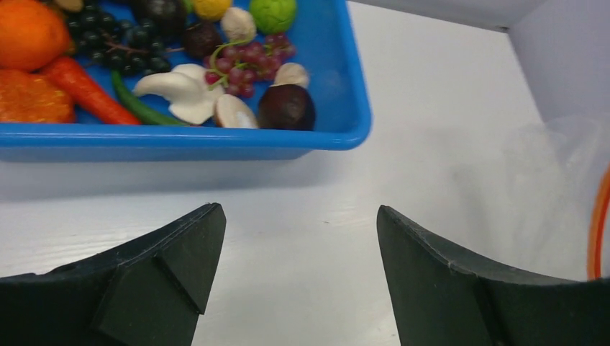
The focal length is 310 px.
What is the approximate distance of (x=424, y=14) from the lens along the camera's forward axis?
68.1cm

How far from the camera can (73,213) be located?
0.31 m

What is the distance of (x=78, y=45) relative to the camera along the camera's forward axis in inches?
13.17

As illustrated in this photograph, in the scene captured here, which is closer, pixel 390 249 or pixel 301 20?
pixel 390 249

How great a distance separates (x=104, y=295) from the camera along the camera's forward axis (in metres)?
0.07

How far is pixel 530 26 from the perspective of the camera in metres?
0.75

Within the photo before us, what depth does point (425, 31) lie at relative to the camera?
2.081 feet

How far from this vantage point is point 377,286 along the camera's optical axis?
1.370 ft

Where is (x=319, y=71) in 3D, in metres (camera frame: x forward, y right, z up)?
(0.401, 0.012, 0.135)

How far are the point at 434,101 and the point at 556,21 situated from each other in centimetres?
40.8

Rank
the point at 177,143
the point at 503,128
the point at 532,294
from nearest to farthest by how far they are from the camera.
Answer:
1. the point at 532,294
2. the point at 177,143
3. the point at 503,128

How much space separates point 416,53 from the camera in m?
0.60

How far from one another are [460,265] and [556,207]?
72.0 centimetres

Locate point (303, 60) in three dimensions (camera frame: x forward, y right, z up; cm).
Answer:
(43.4, -0.9, 16.1)

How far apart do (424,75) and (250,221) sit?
43.6 centimetres

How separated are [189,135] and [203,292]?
0.16m

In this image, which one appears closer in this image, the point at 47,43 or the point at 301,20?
the point at 47,43
